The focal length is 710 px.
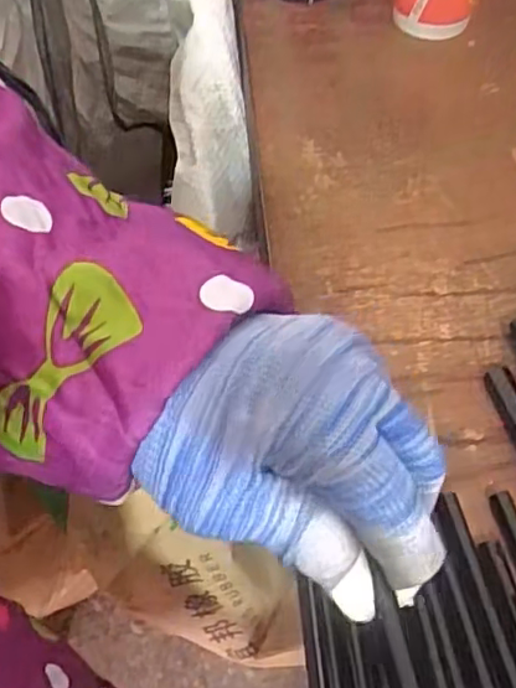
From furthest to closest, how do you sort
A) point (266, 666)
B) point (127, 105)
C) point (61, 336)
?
point (266, 666) > point (127, 105) > point (61, 336)

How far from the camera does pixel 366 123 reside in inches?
16.76

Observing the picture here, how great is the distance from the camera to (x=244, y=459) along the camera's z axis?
0.629 ft

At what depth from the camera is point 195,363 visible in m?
0.20

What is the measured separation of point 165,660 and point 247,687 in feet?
0.34

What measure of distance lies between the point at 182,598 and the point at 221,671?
25.4cm

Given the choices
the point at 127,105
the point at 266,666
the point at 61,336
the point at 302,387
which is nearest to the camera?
the point at 302,387

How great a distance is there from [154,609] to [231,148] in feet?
1.41

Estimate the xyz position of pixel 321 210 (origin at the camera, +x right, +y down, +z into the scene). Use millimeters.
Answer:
(36, -75, 395)

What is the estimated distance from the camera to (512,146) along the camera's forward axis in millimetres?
416

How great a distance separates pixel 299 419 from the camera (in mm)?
182

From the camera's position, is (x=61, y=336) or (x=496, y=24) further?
(x=496, y=24)

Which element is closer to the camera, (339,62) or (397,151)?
(397,151)

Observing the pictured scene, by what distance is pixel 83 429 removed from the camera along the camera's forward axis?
0.665ft

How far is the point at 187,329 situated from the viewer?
0.656 feet

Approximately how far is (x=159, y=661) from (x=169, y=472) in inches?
29.25

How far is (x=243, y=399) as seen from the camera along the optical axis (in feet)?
0.61

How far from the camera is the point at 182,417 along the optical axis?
0.19 meters

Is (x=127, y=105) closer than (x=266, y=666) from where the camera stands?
Yes

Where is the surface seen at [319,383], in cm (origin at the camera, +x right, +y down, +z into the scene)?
(1.6, 1.0, 18.4)

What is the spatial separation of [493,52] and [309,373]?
0.38 metres

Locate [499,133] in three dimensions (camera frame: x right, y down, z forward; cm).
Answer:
(14.5, -12.7, 42.4)
